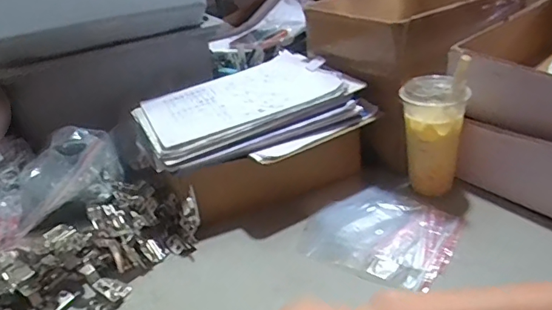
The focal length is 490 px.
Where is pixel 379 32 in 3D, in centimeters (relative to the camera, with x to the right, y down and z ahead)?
(15.1, -18.0, 71.1)

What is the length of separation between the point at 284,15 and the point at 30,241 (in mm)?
731

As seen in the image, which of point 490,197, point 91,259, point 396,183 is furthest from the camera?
point 396,183

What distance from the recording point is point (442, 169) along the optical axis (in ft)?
2.272

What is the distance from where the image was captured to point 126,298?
0.591 metres

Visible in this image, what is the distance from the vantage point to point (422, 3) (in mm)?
1011

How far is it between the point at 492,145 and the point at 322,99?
0.812 ft

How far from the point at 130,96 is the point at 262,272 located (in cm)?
46.1

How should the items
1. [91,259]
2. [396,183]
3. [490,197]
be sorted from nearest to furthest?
[91,259], [490,197], [396,183]

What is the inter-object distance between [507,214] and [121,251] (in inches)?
20.06

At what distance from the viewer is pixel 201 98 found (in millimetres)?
801

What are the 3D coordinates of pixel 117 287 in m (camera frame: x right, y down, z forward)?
(-0.194, 0.162, 0.595)

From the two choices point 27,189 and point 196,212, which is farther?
point 27,189

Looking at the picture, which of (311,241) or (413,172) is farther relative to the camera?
(413,172)

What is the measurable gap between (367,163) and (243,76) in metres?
0.269

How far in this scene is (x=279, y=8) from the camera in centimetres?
116.3

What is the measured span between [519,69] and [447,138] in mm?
123

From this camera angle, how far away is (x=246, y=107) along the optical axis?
74.5cm

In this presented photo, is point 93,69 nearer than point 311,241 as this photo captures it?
No

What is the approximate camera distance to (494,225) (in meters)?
0.640

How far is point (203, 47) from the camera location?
3.025 feet

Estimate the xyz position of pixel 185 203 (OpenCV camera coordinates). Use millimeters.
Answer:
(-121, 66, 655)

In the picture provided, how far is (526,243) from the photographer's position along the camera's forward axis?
0.616 m
